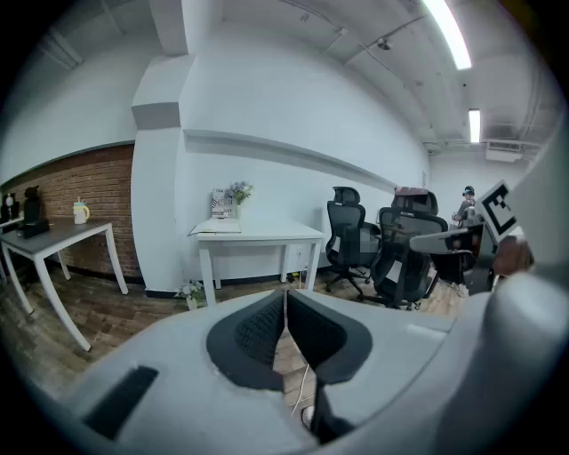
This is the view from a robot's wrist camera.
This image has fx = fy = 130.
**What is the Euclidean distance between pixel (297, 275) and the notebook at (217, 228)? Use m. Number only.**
1.22

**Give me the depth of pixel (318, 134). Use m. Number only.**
1.21

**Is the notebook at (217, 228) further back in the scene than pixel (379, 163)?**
No.

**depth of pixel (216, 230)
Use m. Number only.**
0.71

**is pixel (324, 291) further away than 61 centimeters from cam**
Yes.

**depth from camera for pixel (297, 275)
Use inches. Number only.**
64

